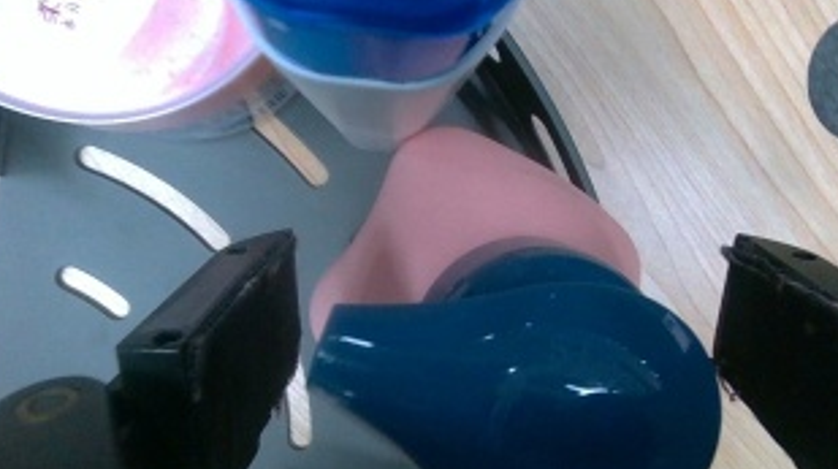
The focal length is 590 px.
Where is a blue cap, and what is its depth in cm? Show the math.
Position in the image: (527, 421)
Edges: (394, 441), (717, 398)
Apparent span = sqrt((717 - 394)**2 + (441 - 398)**2) = 326 px
Real span ~ 4.3 cm
Distance from the camera = focal length * real span / apparent span = 590 * 4.3 / 326 = 7.8 cm
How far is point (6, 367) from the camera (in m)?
0.20
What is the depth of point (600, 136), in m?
0.21
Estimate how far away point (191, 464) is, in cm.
6.9
